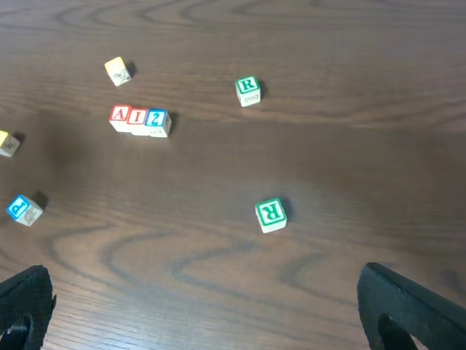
remaining stroke from fingertips to the block located at (268, 209): 10 inches
the block located at (268, 209) left-right offset from the jaws: right by 3 inches
